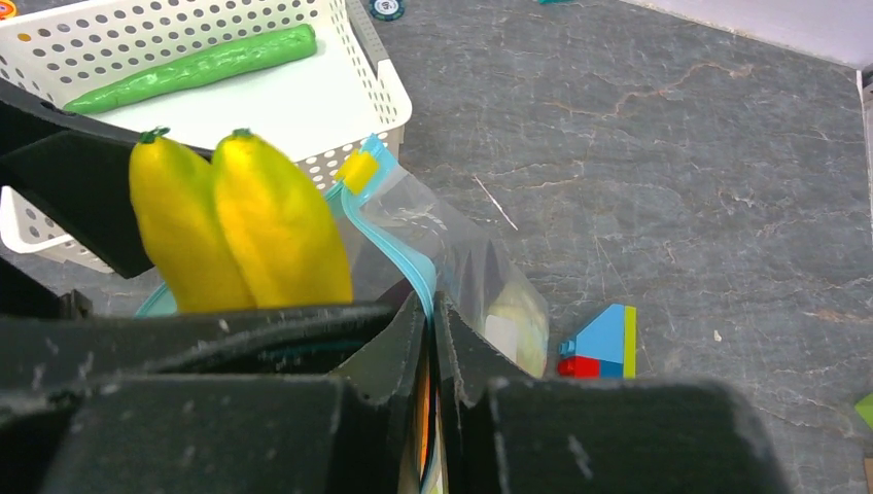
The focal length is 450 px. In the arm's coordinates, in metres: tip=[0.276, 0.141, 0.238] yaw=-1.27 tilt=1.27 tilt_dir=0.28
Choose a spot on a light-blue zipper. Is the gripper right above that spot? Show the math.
Light-blue zipper: pixel (396, 247)
Going straight down, the gripper lands at: (429, 298)
Gap right in the image ≈ -0.011 m
Gap up in the image ≈ 0.013 m
Image right, in the arm's axes = (cos(yaw), sin(yaw)) = (cos(-1.27), sin(-1.27)) = (0.296, -0.955)
Image up, in the arm's axes = (-sin(yaw), cos(yaw)) = (0.955, 0.296)
Move = gap right · image right + gap up · image up = -0.011 · (0.296, -0.955) + 0.013 · (0.955, 0.296) = (0.009, 0.014) m
Goal = tip + move = (0.276, 0.141) + (0.009, 0.014) = (0.285, 0.155) m
Distance to move = √(0.009² + 0.014²) = 0.017 m
Lined up (within 0.02 m)? 0.017 < 0.02, so yes
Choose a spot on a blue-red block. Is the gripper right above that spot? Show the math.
Blue-red block: pixel (602, 345)
Going straight down, the gripper lands at: (429, 298)
Gap right in the image ≈ 0.147 m
Gap up in the image ≈ 0.019 m (as if seen from straight overhead; perspective puts the point's pixel below the landing spot)
Image right, in the arm's axes = (cos(yaw), sin(yaw)) = (cos(-1.27), sin(-1.27)) = (0.296, -0.955)
Image up, in the arm's axes = (-sin(yaw), cos(yaw)) = (0.955, 0.296)
Move = gap right · image right + gap up · image up = 0.147 · (0.296, -0.955) + 0.019 · (0.955, 0.296) = (0.062, -0.135) m
Goal = tip + move = (0.276, 0.141) + (0.062, -0.135) = (0.338, 0.006) m
Distance to move = √(0.062² + (-0.135)²) = 0.149 m
Lined up (within 0.02 m)? 0.149 ≥ 0.02, so no
